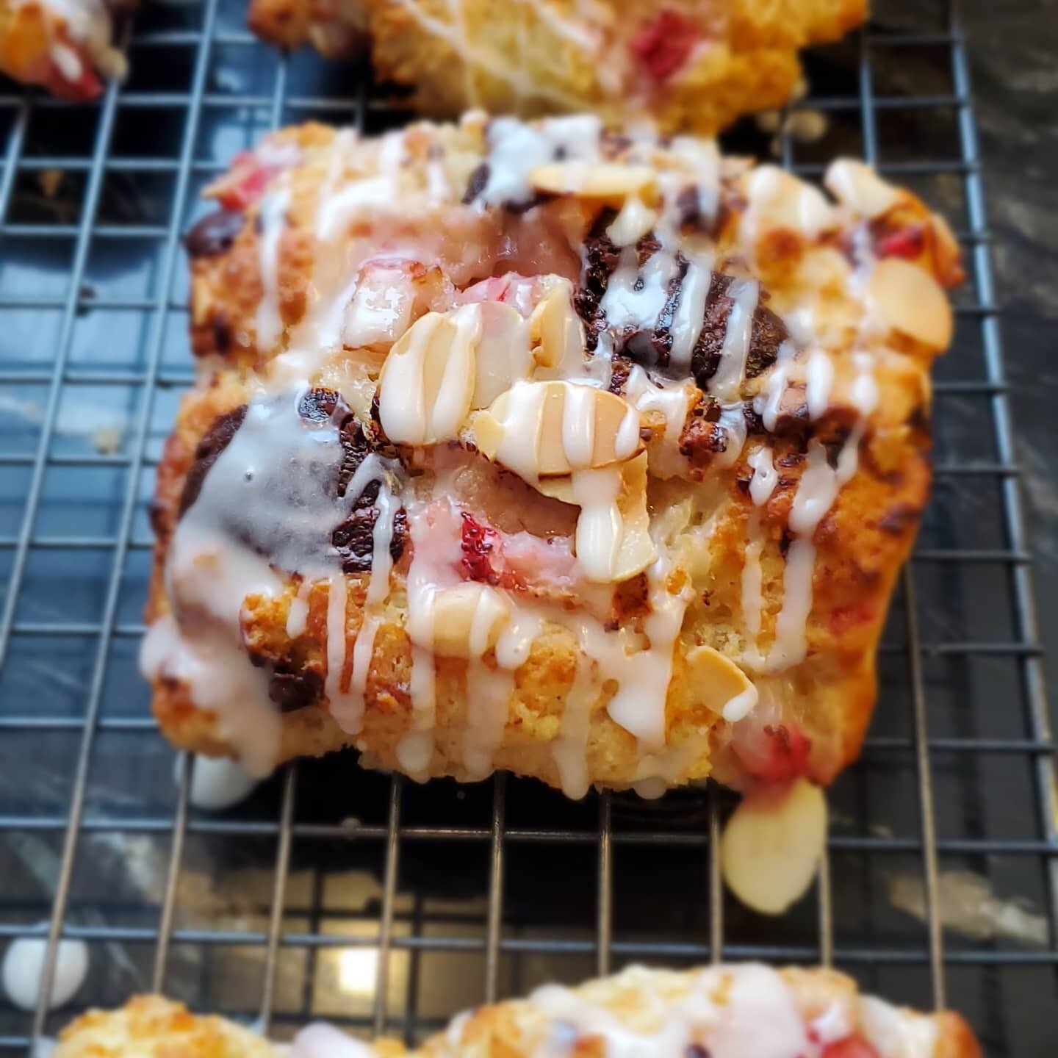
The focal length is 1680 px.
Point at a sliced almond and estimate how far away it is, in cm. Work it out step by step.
Pixel: (557, 428)
Edge pixels: (474, 430), (637, 427)
Apparent span = √((637 - 474)² + (430 - 427)²) = 163 px
Physical span ≈ 1.8 cm
Depth = focal length × physical span / apparent span = 1680 × 1.8 / 163 = 18.6 cm
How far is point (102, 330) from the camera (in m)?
0.258
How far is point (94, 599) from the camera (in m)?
0.242
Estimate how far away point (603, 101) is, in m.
0.245
